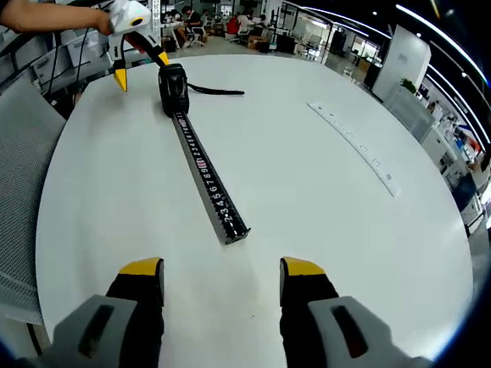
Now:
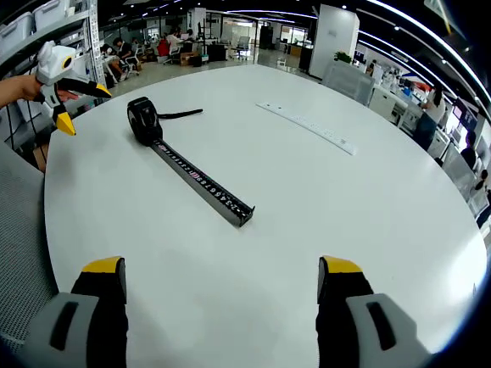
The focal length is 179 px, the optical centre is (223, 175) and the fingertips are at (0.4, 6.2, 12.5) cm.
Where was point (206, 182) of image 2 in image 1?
[210, 177]
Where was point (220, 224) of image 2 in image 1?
[208, 233]
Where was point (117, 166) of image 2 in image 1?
[131, 130]
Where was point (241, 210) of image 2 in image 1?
[235, 226]
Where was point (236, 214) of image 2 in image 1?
[226, 229]
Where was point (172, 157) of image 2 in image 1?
[187, 136]
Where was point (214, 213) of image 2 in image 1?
[205, 217]
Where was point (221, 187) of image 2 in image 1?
[224, 189]
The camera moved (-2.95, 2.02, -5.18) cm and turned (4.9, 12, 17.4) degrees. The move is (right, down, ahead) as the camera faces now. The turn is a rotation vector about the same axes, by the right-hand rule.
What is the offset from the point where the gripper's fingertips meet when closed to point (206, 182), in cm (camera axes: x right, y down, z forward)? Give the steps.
Match in image 1: (210, 177)
Lens distortion: small
Without the rotation = (210, 177) rotated by (-4.9, -12, -17.4) degrees = (175, 202)
Shift in x = 175 - 206 = -31 px
Pixels from centre = 175 - 223 = -48 px
Depth = (focal length * move right - pixels from centre * move ahead) / shift = (179 * (-2.95) - (-48) * (-5.18)) / (-31) = (-528.05 - 248.64) / (-31) = -776.69 / (-31) = 25.1 cm
Right of the camera = (x - centre x) * depth / focal length = (206 - 223) * 25.1 / 179 = -2.4 cm
Down from the camera = (y - centre y) * depth / focal length = (182 - 175) * 25.1 / 179 = 1.0 cm
Offset = (right, down, depth) - fingertips = (-2.4, 1.0, 25.1) - (0.4, 6.2, 12.5) = (-2.8, -5.2, 12.6) cm
Would the fingertips close on that exact spot? no
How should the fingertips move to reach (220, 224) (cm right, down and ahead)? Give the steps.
Match in image 1: (208, 233)
Lens distortion: small
Without the rotation = (208, 233) rotated by (-4.9, -12, -17.4) degrees = (190, 260)
Shift in y = 260 - 224 = 36 px
Pixels from centre = 260 - 175 = 85 px
Depth = (focal length * move down - pixels from centre * move ahead) / shift = (179 * 2.02 - 85 * (-5.18)) / 36 = (361.58 - (-440.3)) / 36 = 801.88 / 36 = 22.3 cm
Right of the camera = (x - centre x) * depth / focal length = (220 - 223) * 22.3 / 179 = -0.4 cm
Down from the camera = (y - centre y) * depth / focal length = (224 - 175) * 22.3 / 179 = 6.1 cm
Offset = (right, down, depth) - fingertips = (-0.4, 6.1, 22.3) - (0.4, 6.2, 12.5) = (-0.8, -0.1, 9.8) cm
Would the fingertips close on that exact spot? no
